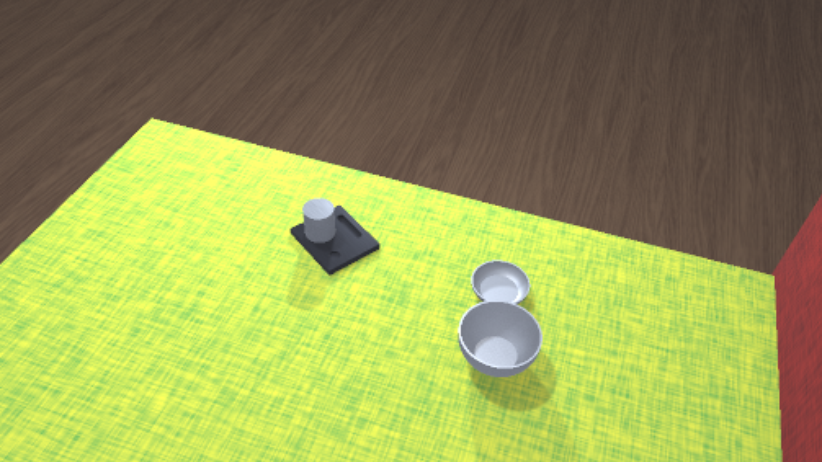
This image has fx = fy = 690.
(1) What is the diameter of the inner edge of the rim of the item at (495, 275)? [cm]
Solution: about 7.7 centimeters
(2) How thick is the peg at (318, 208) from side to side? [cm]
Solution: about 4.4 centimeters
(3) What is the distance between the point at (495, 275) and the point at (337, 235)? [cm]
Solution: about 23.8 centimeters
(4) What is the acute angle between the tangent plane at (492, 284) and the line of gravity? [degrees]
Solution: about 89 deg
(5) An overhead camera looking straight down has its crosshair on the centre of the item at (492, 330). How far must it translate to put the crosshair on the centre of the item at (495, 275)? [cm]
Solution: about 11.0 centimeters
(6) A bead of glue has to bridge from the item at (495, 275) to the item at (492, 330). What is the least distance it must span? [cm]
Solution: about 2.2 centimeters
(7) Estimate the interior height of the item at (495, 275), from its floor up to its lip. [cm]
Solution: about 1.6 centimeters
